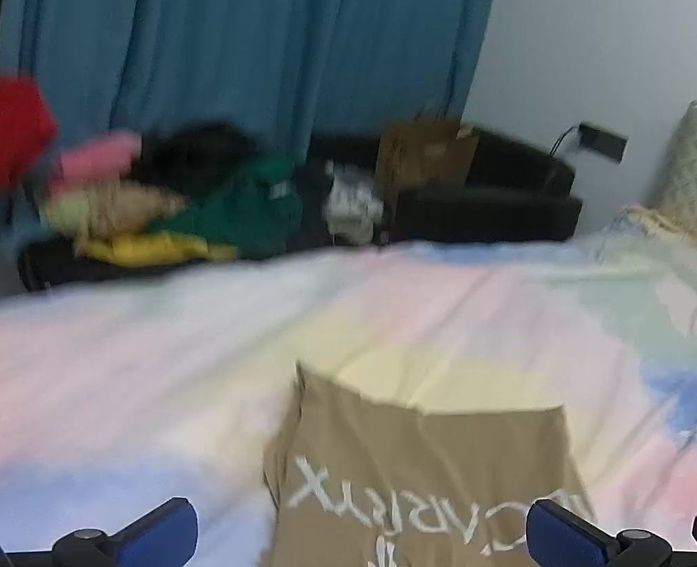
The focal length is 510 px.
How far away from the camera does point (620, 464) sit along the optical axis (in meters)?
0.504

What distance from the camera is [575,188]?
1622 millimetres

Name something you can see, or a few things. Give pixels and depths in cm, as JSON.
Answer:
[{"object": "blue curtain", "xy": [248, 17], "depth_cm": 137.8}, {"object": "pastel bedspread", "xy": [84, 383], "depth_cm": 45.1}]

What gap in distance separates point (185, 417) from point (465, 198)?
41.61 inches

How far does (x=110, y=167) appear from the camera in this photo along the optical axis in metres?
1.232

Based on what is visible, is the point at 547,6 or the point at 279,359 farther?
the point at 547,6

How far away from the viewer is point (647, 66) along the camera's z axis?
1.317m

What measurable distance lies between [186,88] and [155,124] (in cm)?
14.0

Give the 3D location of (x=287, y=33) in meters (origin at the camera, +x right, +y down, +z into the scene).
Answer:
(-0.191, -0.794, 1.452)

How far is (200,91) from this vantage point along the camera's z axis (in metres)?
1.396

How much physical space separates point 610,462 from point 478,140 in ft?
4.646

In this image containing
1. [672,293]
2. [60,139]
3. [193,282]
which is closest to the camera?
[193,282]

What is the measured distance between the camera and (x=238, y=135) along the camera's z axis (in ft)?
4.770

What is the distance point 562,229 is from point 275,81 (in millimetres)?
1017

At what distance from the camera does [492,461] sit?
0.433m

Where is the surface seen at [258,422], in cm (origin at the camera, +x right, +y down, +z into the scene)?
(-8.5, 12.8, 45.8)

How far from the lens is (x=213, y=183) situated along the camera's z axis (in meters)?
1.304

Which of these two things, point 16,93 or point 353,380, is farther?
point 16,93
